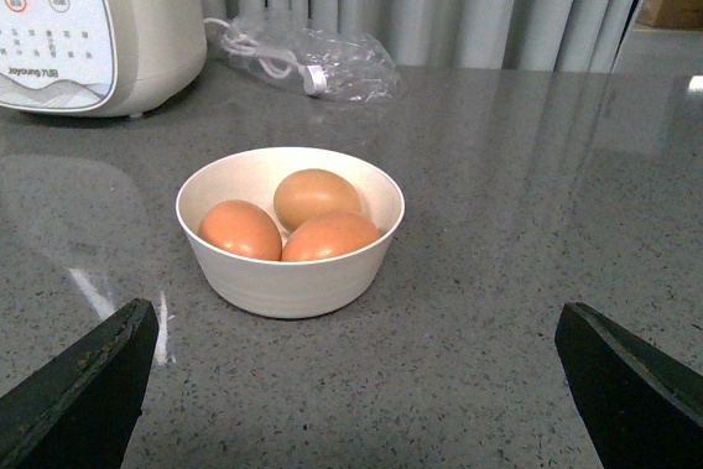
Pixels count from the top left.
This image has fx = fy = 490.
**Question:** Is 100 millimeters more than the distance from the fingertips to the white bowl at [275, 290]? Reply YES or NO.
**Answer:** NO

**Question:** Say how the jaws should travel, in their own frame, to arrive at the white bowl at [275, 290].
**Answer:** left: 23 millimeters, down: 77 millimeters, forward: 99 millimeters

